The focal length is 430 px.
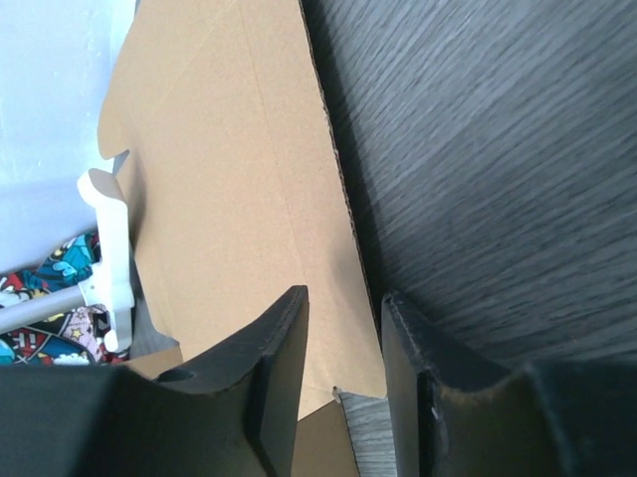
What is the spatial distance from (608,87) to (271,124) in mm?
129

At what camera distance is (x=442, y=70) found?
0.11m

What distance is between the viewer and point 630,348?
87mm

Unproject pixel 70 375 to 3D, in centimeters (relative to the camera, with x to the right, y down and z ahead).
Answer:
(-2.0, 1.1, 3.5)

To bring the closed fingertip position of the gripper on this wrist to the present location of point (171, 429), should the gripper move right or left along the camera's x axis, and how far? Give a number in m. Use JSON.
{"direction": "left", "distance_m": 0.023}

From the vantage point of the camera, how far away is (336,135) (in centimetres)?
15.6

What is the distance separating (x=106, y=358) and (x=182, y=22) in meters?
0.61

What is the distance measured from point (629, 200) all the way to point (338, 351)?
12.3cm

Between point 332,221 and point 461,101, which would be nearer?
point 461,101

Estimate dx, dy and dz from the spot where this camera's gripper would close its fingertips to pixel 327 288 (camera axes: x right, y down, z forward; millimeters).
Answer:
(-4, 0, 26)

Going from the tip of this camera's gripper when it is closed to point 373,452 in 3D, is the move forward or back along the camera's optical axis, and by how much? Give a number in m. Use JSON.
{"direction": "forward", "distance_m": 0.030}

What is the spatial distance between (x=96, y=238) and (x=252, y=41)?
0.56 metres

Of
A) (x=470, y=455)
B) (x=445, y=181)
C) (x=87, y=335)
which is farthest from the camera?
(x=87, y=335)

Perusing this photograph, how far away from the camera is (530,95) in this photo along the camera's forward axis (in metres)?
0.10

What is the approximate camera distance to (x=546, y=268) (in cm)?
10.0

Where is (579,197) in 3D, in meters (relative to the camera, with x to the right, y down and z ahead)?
(0.058, -0.009, 0.090)

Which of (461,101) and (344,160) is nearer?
(461,101)

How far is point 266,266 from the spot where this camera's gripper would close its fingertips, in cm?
7.9

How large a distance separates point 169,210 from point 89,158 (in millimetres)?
226

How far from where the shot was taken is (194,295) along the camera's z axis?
32.3 cm

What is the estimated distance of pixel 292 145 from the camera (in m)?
0.17

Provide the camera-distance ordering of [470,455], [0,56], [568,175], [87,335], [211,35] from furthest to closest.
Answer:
[87,335] → [0,56] → [211,35] → [568,175] → [470,455]

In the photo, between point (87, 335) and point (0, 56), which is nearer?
point (0, 56)

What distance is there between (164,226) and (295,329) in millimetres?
264

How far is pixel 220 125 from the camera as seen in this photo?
0.743 feet

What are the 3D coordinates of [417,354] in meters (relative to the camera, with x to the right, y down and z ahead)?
(0.020, 0.023, 0.085)

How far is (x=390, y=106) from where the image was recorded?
131mm
